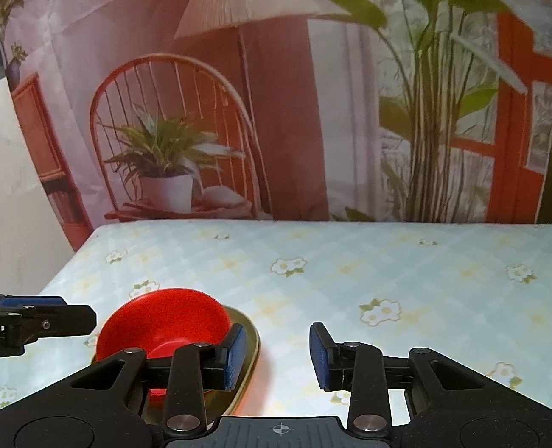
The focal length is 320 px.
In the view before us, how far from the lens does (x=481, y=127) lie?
1.285 ft

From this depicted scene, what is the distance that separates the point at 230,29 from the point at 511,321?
0.549m

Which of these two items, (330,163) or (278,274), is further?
(330,163)

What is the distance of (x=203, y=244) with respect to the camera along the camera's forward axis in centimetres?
48.6

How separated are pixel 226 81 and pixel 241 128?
87mm

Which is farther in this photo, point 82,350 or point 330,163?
point 330,163

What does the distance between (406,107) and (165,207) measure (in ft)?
1.700

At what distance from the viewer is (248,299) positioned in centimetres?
36.7

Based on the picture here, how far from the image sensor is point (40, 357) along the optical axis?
0.315 m

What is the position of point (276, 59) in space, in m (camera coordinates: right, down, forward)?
(0.001, -0.255, 0.444)

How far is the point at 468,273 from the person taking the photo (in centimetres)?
33.7

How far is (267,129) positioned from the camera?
1.697 ft

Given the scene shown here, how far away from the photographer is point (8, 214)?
789 mm

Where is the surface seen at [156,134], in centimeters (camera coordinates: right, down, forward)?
(-23.5, -18.1, 57.9)

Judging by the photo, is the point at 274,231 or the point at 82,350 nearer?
the point at 82,350

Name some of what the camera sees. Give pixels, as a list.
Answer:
- olive plate [250,354]

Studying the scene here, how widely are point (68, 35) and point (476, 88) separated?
30.86 inches

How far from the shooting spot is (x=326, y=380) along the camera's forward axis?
0.095 meters
